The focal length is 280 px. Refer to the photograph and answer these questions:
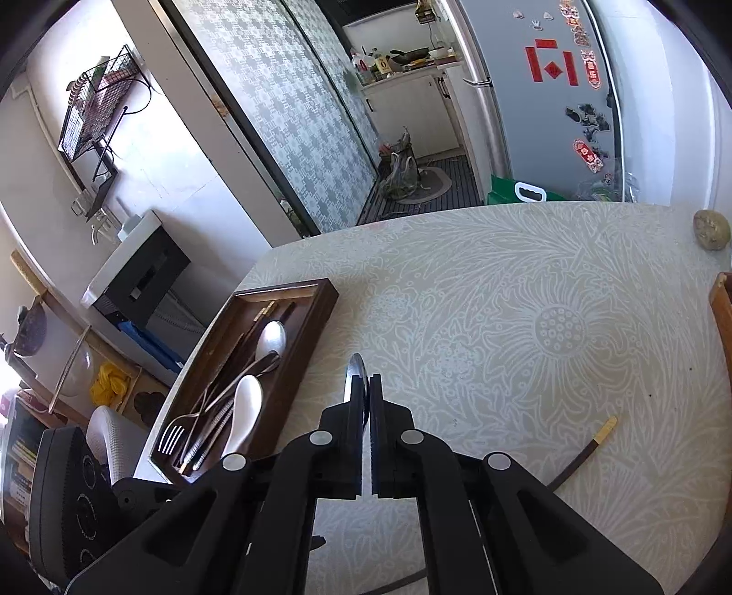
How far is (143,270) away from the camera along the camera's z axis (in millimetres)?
722

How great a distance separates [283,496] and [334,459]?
0.022 meters

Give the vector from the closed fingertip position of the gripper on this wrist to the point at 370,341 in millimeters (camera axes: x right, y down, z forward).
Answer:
(4, -7, 130)

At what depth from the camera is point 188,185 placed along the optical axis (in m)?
0.617

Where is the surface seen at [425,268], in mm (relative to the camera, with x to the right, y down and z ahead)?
(64, -43, 293)

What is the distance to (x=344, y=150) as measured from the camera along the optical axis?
1.314 meters

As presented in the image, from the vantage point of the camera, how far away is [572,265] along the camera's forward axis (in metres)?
0.211

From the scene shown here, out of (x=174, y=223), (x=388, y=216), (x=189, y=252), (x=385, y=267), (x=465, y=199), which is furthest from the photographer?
(x=388, y=216)

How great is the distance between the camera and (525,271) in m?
0.233

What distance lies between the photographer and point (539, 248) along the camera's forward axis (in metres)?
0.242

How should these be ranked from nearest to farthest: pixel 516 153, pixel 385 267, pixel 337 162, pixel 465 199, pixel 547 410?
pixel 547 410, pixel 385 267, pixel 516 153, pixel 337 162, pixel 465 199

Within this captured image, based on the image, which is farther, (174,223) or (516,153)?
(174,223)

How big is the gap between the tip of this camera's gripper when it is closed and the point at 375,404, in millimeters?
32

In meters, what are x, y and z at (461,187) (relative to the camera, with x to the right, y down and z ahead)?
(0.562, -0.705, 1.460)

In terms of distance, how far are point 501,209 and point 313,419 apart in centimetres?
31.8

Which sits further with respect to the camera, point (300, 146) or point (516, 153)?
point (300, 146)

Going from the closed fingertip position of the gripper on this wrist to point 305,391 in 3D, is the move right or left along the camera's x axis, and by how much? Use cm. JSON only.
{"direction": "left", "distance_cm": 5.7}

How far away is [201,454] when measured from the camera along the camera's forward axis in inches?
8.98

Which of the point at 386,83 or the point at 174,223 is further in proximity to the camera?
the point at 386,83

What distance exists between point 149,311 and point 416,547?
99.1 cm

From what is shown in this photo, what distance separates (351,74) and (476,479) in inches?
89.16

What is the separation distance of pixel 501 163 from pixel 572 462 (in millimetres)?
759

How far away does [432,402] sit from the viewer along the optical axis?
19.6cm

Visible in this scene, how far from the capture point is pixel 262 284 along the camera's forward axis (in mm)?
426

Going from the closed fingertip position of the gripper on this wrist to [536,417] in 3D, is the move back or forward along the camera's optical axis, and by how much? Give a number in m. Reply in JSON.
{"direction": "forward", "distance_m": 0.023}

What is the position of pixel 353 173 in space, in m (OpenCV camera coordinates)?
(-0.061, -0.728, 1.384)

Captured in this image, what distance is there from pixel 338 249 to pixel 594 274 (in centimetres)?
32.5
